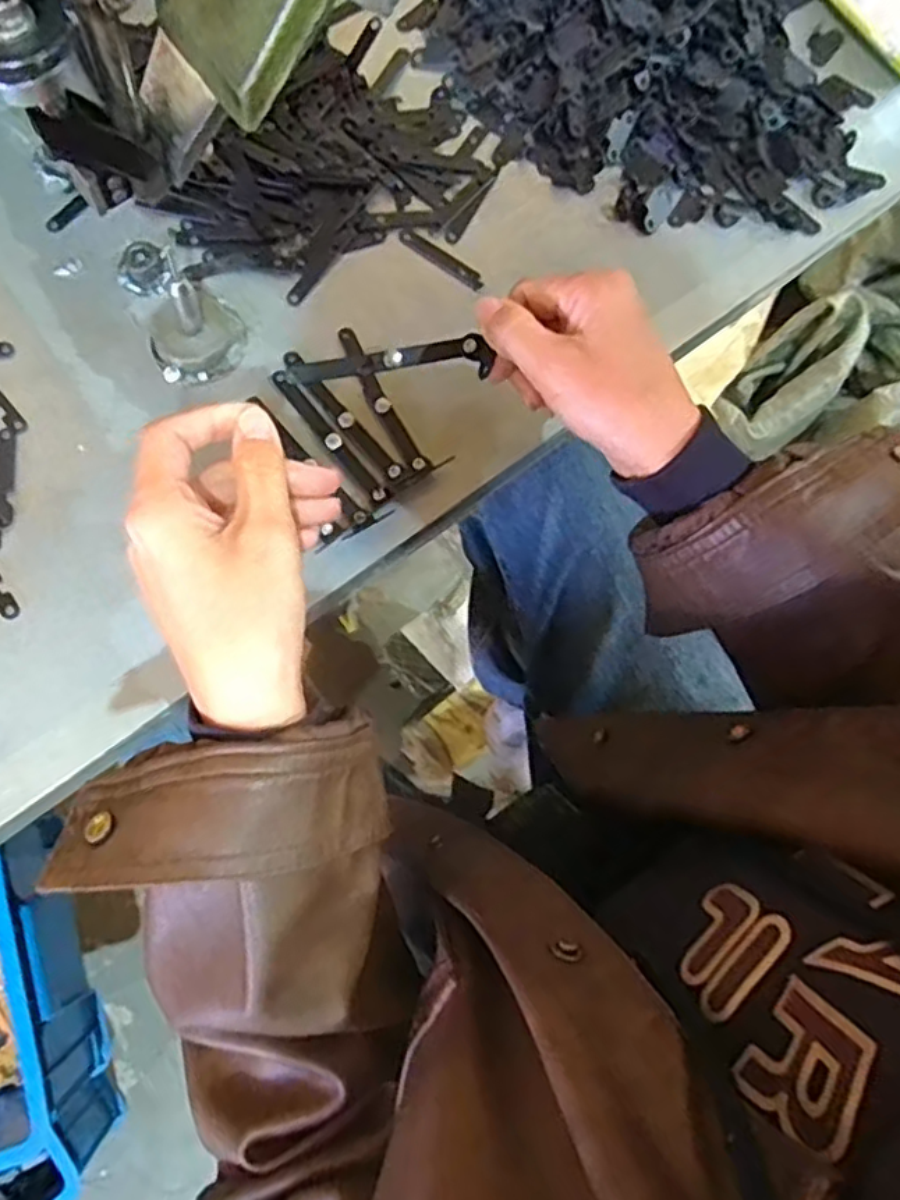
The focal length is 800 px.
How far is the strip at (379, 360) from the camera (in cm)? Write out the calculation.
Endpoints: (284, 360), (494, 351)
True size ≈ 9.5 cm
Size in the image = √((494 - 284)² + (360 - 351)²) = 210 px
Distance from the camera = focal length · true size / size in the image = 800 · 9.5 / 210 = 36.2 cm
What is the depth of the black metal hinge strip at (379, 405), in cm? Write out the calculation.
Endpoints: (353, 330), (420, 478)
True size ≈ 8.4 cm
Size in the image = √((420 - 353)² + (478 - 330)²) = 162 px
Distance from the camera = focal length · true size / size in the image = 800 · 8.4 / 162 = 41.5 cm
